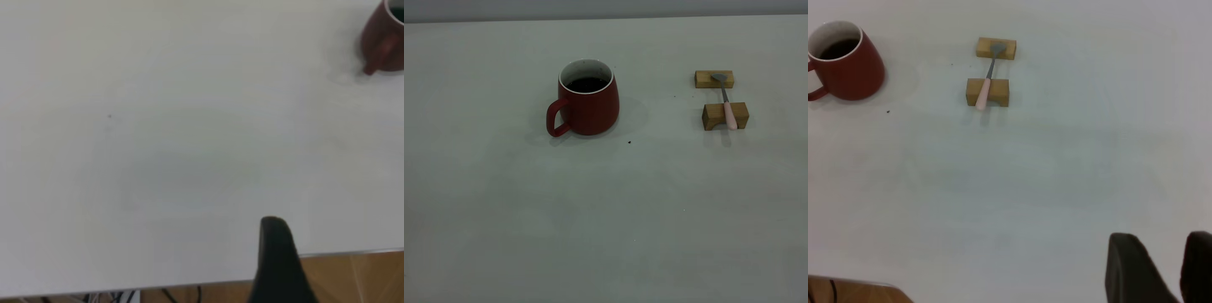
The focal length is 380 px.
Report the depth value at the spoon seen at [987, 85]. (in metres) 0.546 m
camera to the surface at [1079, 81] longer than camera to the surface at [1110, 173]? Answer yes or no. Yes
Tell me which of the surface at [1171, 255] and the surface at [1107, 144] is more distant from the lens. The surface at [1107, 144]
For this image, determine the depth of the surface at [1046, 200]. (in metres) 0.497 m
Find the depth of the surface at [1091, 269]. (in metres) 0.454 m
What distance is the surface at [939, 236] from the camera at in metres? 0.476 m
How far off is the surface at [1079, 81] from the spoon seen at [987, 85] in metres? 0.148 m
